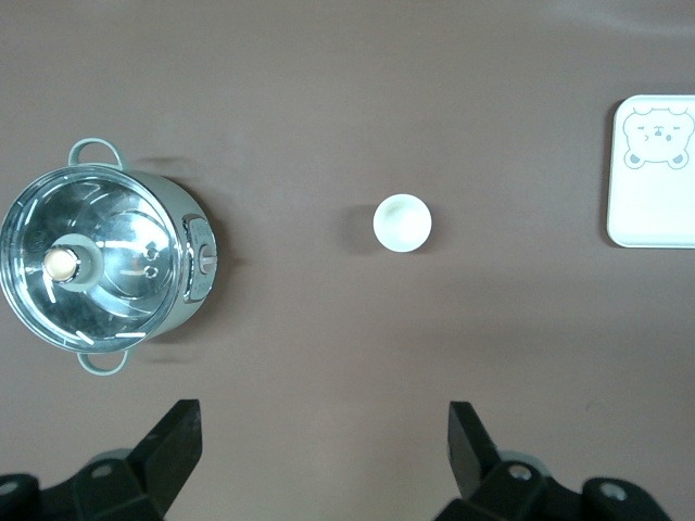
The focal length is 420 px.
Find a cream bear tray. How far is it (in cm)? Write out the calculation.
Location: (653, 162)
Opposite edges: (651, 96), (651, 246)
Size in pixels = 246 − 96 = 150 px
True size ≈ 22.0 cm
Distance from the camera = focal length × true size / size in pixels = 420 × 22.0 / 150 = 61.6 cm
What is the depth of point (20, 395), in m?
0.696
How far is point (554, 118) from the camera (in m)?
0.622
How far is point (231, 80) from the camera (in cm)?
63.5
